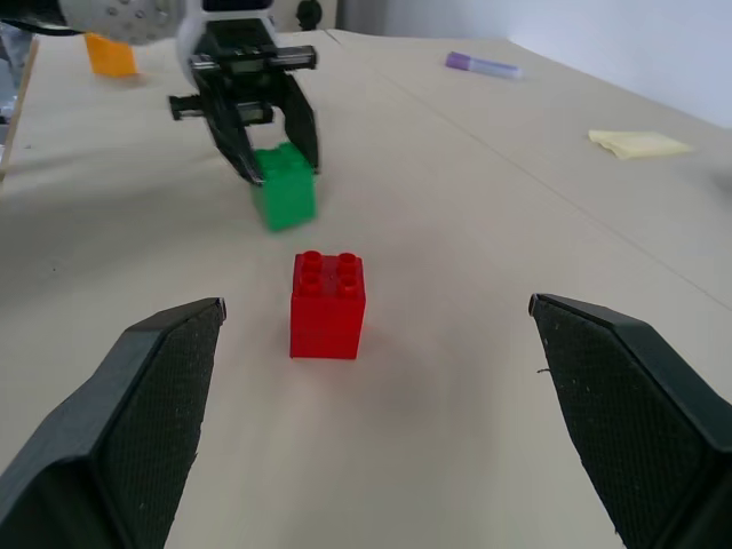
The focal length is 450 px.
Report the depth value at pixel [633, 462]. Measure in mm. 68
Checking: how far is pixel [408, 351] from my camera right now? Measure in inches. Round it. 8
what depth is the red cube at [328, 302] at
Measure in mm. 188
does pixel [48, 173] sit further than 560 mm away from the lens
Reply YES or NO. NO
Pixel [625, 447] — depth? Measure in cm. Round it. 7
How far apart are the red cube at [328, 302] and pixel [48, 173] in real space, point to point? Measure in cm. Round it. 24
